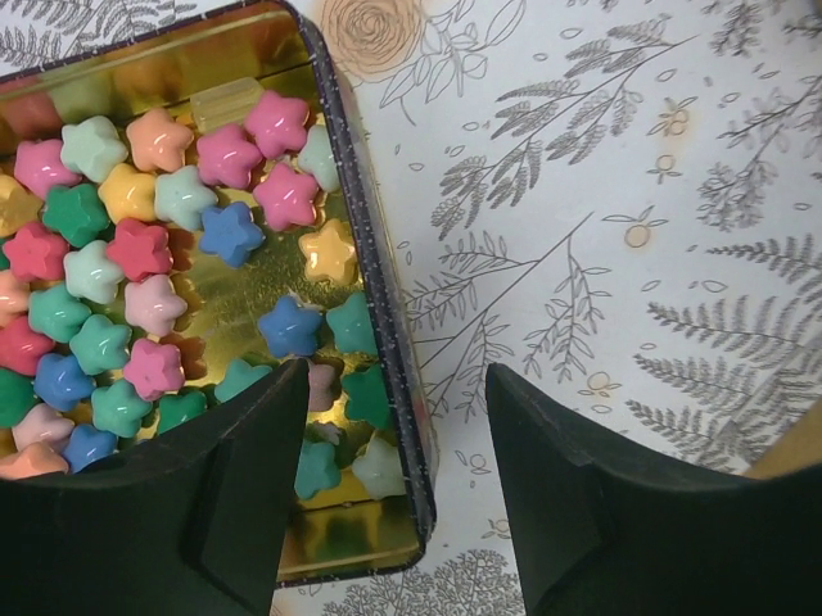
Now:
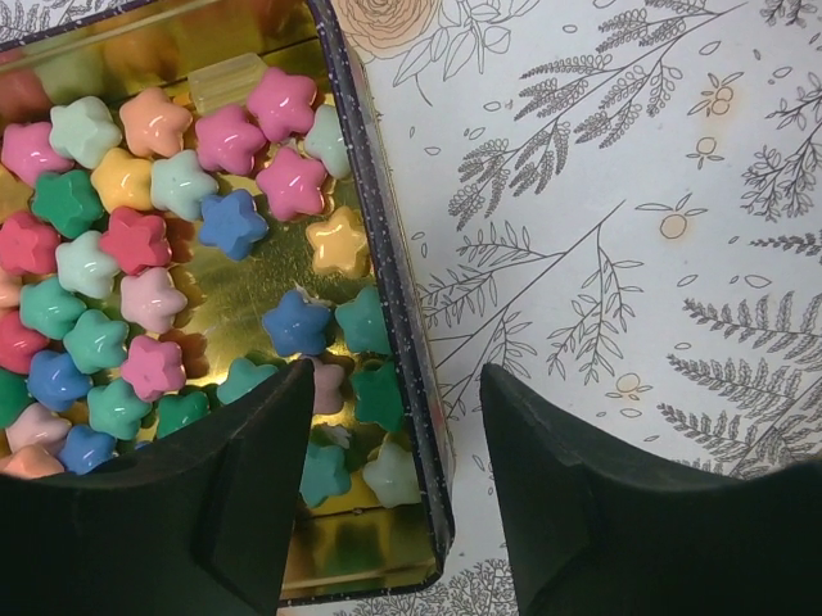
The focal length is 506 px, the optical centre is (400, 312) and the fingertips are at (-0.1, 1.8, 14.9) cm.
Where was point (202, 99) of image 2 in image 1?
[203, 119]
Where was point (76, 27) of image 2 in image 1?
[92, 56]
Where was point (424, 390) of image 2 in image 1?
[407, 385]
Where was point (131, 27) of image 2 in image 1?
[140, 55]
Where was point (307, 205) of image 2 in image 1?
[300, 217]
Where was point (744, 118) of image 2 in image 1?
[698, 138]
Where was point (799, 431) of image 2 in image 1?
[756, 425]
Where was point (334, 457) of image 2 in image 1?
[325, 453]
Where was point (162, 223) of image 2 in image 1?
[164, 233]
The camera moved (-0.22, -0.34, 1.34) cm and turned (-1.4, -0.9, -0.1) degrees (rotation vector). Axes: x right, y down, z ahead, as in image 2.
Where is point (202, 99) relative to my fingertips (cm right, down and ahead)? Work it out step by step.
Same point in image 1: (203, 119)
Lens distortion: small
Without the rotation = (203, 119) rotated by (1.4, 0.9, 0.1) degrees = (211, 106)
Parallax in x = 211 - 202 = 9 px, too small to triangulate
Depth ≈ 17.5 cm
Right of the camera ≈ -7.0 cm
Down from the camera ≈ -7.5 cm
From the fingertips = (right, down, depth) - fingertips = (-7.0, -7.5, 17.5) - (-0.1, 1.8, 14.9) = (-6.9, -9.3, 2.6) cm
Would closing now pinch that exact spot? no
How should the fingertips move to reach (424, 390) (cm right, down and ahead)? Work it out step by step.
Same point in image 1: (407, 385)
Lens distortion: small
Without the rotation = (407, 385) rotated by (1.4, 0.9, 0.1) degrees = (415, 372)
Parallax in y = 372 - 390 = -18 px
Pixels from centre = 372 - 312 = 60 px
Depth = (focal length * move down - pixels from centre * move ahead) / parallax = (506 * (-0.34) - 60 * 1.34) / (-18) = (-172.04 - 80.4) / (-18) = -252.44 / (-18) = 14.0 cm
Right of the camera = (x - centre x) * depth / focal length = (424 - 400) * 14.0 / 506 = 0.7 cm
Down from the camera = (y - centre y) * depth / focal length = (390 - 312) * 14.0 / 506 = 2.2 cm
From the fingertips = (right, down, depth) - fingertips = (0.7, 2.2, 14.0) - (-0.1, 1.8, 14.9) = (0.8, 0.4, -0.9) cm
Would closing now pinch that exact spot? yes
